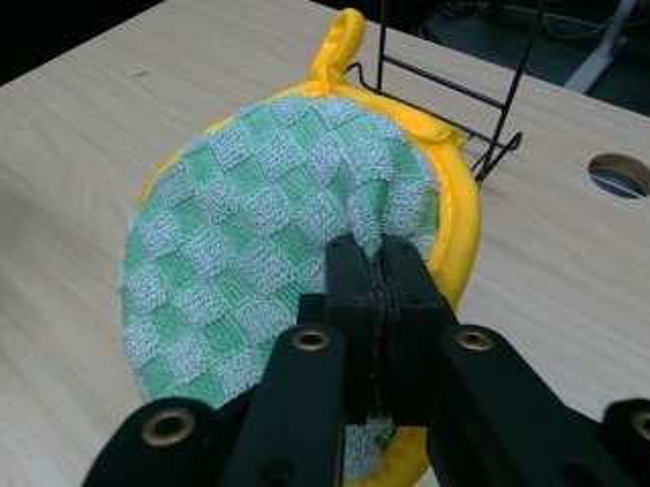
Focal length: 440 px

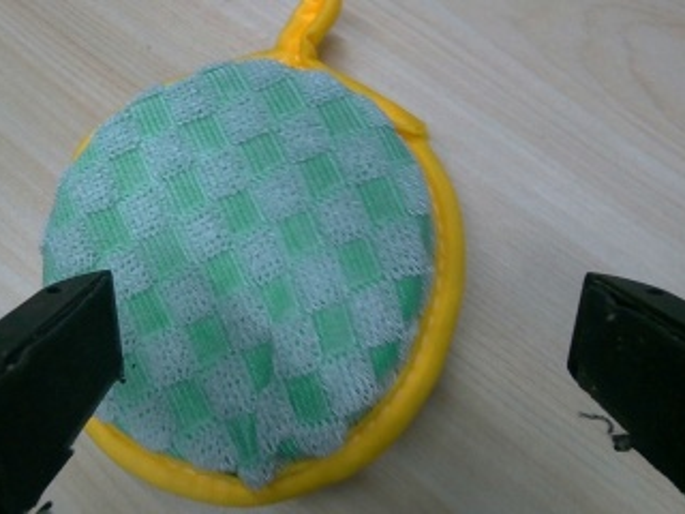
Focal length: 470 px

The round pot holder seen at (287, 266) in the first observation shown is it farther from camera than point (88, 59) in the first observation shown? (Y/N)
N
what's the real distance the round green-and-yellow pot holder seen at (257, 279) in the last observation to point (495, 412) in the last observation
Measured point to point, the round green-and-yellow pot holder seen at (257, 279) in the last observation and point (495, 412) in the last observation are 3.0 inches apart.
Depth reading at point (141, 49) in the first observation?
Seen from the camera, point (141, 49) in the first observation lies at a depth of 19.4 inches.
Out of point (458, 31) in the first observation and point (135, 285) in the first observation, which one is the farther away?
Of point (458, 31) in the first observation and point (135, 285) in the first observation, the camera is farther from point (458, 31) in the first observation.
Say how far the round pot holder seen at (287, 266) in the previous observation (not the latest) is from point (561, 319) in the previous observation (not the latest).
Measured in 3D, the distance from the round pot holder seen at (287, 266) in the previous observation (not the latest) to point (561, 319) in the previous observation (not the latest) is 8.8 inches.
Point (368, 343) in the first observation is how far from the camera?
From where the picture was taken, point (368, 343) in the first observation is about 3.1 inches away.
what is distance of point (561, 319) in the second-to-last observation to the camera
The estimated depth of point (561, 319) in the second-to-last observation from the camera is 10.8 inches.
